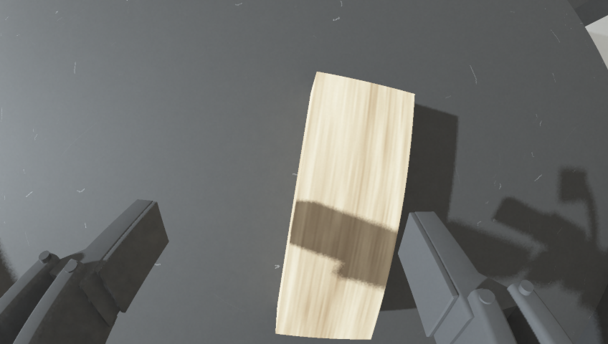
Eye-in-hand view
Operator: Is 3.4cm more than the distance from the fingertips to the block located at (345, 208)? Yes or no?
Robot: No.
Operator: Still short of the point at (592, 163) after the jaws advance 20cm straight ahead? Yes or no?
Robot: No.
Operator: how much do we shift the wrist sideways to center the fingers on the point at (592, 163)
Use centimetres.
Robot: About 38.8cm right.
